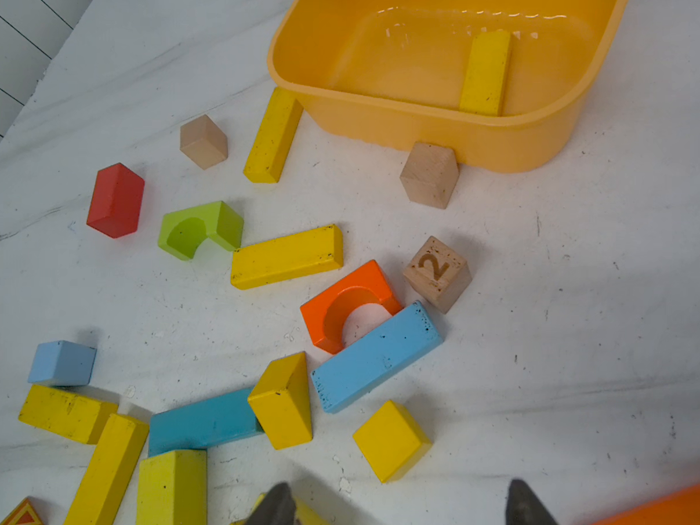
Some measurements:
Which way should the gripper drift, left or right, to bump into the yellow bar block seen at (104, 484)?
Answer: left
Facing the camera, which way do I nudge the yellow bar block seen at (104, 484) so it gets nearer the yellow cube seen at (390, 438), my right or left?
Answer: left
